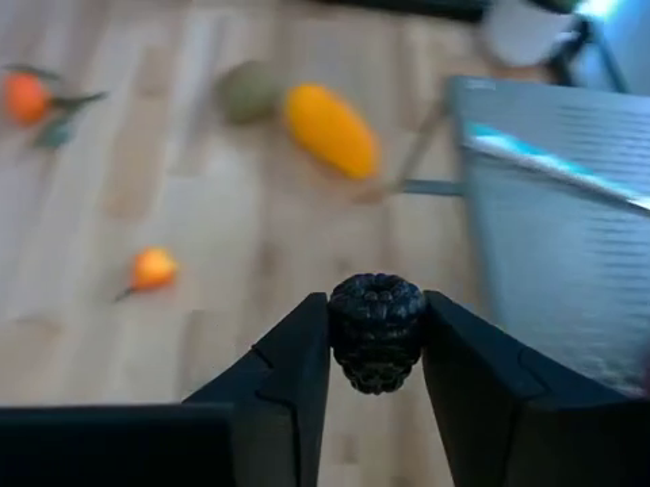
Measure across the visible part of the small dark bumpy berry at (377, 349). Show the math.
True size ≈ 2.7 cm
Edges: (377, 273), (377, 394)
Size in the image = 394 − 273 = 121 px
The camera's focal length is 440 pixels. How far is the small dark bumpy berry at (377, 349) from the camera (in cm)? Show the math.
Distance from the camera = focal length × true size / size in the image = 440 × 2.7 / 121 = 9.8 cm
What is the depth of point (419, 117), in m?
0.487
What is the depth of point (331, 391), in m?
0.335
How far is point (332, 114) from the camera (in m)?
0.405
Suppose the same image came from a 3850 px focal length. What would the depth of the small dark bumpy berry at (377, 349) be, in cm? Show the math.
Distance from the camera = focal length × true size / size in the image = 3850 × 2.7 / 121 = 85.9 cm
